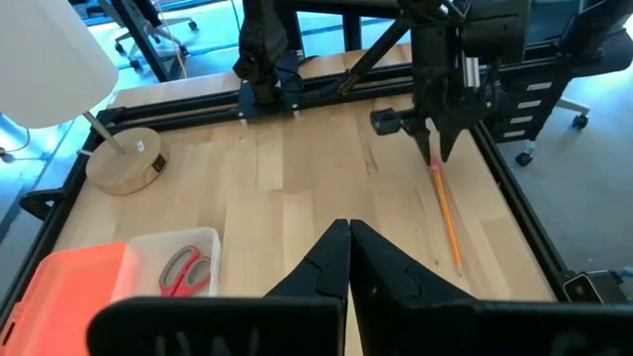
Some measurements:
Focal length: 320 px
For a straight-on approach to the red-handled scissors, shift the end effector 20.2 centimetres to the left and 22.8 centimetres down.
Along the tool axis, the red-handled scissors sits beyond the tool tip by 26.9 centimetres.
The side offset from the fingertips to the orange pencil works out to 17.3 centimetres to the right.
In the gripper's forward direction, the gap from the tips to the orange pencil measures 34.4 centimetres.
